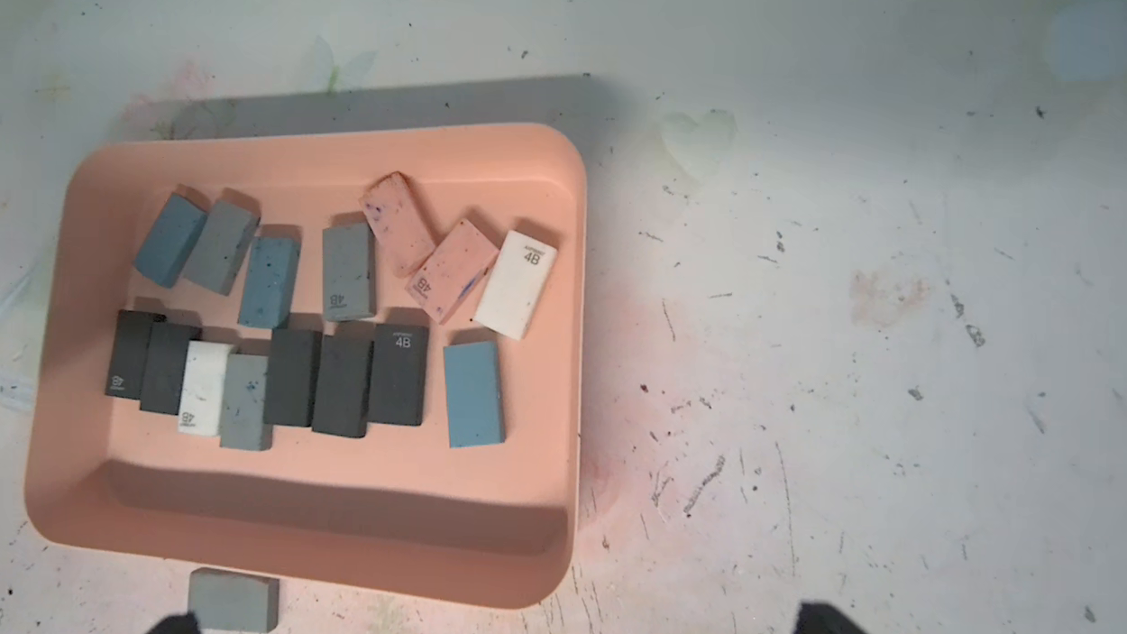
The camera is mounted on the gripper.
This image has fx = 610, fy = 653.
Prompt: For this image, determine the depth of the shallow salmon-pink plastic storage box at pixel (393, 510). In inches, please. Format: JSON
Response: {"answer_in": 11.6}

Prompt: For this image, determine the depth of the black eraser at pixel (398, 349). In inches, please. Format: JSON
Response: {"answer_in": 11.6}

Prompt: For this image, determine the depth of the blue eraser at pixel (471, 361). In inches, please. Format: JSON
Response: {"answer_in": 11.3}

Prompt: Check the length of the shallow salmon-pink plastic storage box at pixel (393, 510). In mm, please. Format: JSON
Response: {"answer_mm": 275}

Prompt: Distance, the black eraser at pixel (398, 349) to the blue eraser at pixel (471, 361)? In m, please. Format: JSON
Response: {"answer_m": 0.036}

